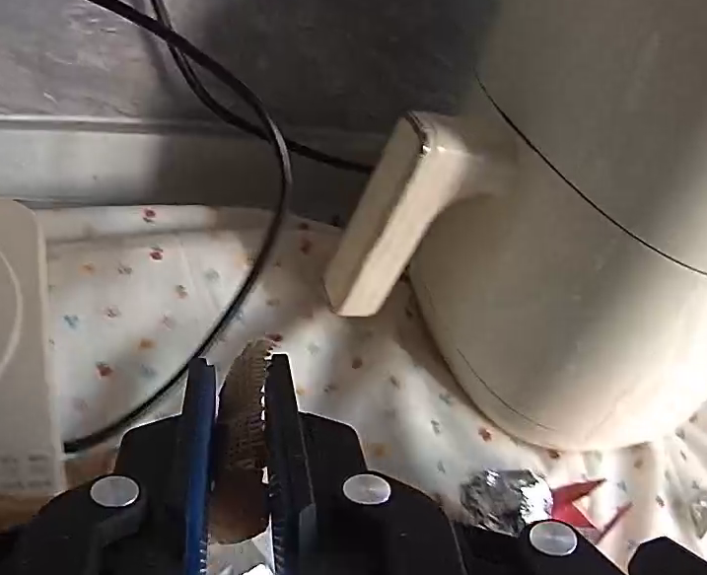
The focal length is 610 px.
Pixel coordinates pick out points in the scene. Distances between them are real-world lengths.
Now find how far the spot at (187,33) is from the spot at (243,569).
28.3 cm

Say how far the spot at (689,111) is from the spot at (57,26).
31.4 cm

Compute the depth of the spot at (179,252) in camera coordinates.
31.8 cm

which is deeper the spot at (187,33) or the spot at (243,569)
The spot at (187,33)

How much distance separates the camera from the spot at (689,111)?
20.3 cm

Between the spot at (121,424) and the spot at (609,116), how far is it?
23.8 cm

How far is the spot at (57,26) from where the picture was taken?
28.2 cm

